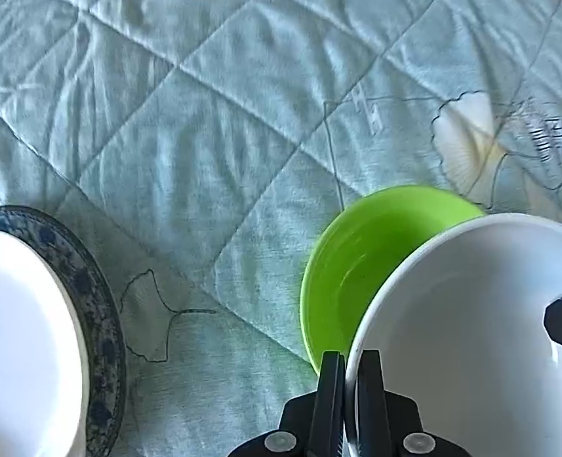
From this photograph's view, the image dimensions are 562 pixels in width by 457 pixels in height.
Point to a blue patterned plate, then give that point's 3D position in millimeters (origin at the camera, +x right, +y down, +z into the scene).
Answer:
(100, 320), at (-106, 50, 213)

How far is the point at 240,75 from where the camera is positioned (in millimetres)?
262

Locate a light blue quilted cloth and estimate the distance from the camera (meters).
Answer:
[198,78], 0.259 meters

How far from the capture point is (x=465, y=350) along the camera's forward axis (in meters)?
0.13

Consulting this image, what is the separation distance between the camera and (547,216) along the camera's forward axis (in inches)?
10.21

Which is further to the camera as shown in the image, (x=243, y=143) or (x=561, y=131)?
(x=561, y=131)

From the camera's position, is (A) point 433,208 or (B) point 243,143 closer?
(A) point 433,208

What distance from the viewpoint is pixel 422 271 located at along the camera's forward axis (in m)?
0.12

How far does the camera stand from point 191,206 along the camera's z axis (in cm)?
24.0

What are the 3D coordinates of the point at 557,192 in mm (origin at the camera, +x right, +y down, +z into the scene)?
(217, -33, 265)

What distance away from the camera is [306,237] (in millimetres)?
241

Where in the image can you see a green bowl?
(355, 255)

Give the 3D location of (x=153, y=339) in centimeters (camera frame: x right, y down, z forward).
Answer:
(-7.6, 6.3, 22.2)

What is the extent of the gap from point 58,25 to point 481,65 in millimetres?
347

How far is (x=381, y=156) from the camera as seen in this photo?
10.09 inches

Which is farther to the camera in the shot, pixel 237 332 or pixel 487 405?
pixel 237 332

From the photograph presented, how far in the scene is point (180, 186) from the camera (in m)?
0.24

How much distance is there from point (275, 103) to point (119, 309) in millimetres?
162

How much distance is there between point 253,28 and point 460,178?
18.4 cm

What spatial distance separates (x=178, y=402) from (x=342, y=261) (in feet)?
0.41
